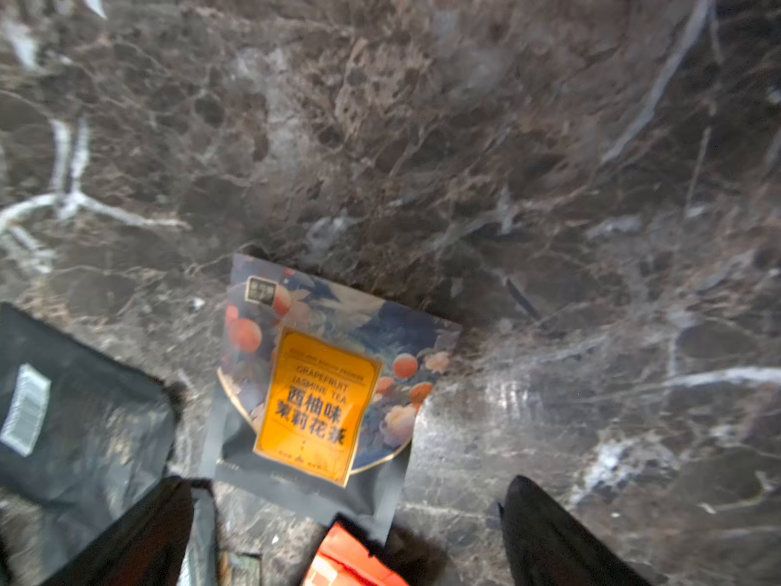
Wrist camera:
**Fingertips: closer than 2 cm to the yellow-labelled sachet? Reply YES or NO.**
NO

